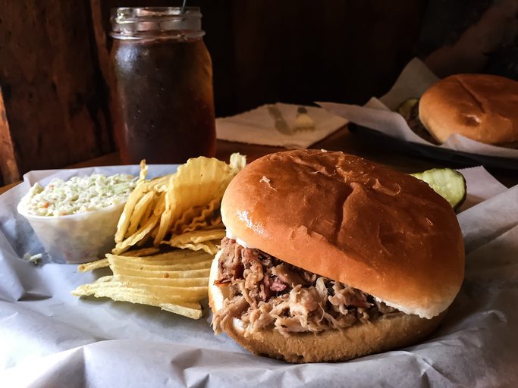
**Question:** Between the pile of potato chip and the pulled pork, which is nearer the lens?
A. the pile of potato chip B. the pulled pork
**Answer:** B. the pulled pork

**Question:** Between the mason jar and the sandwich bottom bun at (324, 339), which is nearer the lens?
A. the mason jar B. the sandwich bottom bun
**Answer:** B. the sandwich bottom bun

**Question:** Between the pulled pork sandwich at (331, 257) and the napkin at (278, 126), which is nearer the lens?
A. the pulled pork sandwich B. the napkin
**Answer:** A. the pulled pork sandwich

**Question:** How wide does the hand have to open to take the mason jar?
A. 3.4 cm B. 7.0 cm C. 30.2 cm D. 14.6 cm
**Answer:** B. 7.0 cm

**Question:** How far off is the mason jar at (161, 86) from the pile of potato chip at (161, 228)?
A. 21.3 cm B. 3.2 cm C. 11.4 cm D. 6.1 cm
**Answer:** C. 11.4 cm

